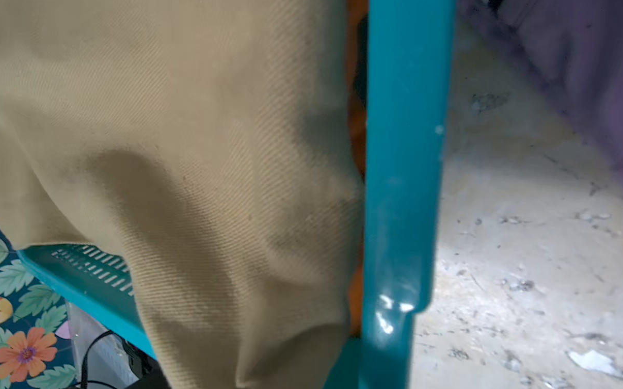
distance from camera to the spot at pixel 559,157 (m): 0.16
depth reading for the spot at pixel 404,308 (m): 0.09
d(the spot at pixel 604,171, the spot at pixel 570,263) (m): 0.04
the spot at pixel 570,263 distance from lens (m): 0.16
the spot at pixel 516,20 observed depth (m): 0.15
